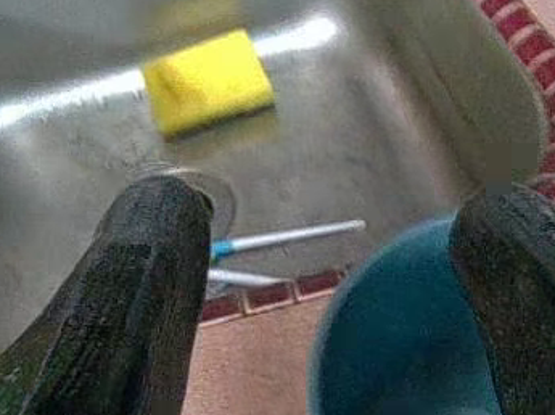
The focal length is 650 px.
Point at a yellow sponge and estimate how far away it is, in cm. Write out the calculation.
Position in the image: (209, 81)
Edges: (150, 102), (261, 64)
Span in the image = √((261 - 150)² + (102 - 64)²) = 117 px
Physical span ≈ 9.3 cm
Distance = focal length × physical span / span in the image = 650 × 9.3 / 117 = 51.7 cm
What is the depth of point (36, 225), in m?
0.478
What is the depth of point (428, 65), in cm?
44.7
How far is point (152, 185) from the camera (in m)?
0.100
